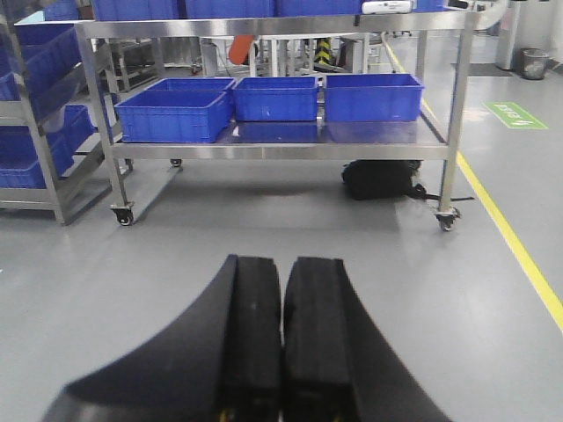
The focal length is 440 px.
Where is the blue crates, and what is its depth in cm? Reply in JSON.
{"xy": [171, 115], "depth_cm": 183.7}
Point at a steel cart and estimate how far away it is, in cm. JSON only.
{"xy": [265, 28], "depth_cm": 159.8}
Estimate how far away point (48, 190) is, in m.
1.952
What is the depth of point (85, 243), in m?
1.877
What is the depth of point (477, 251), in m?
1.731
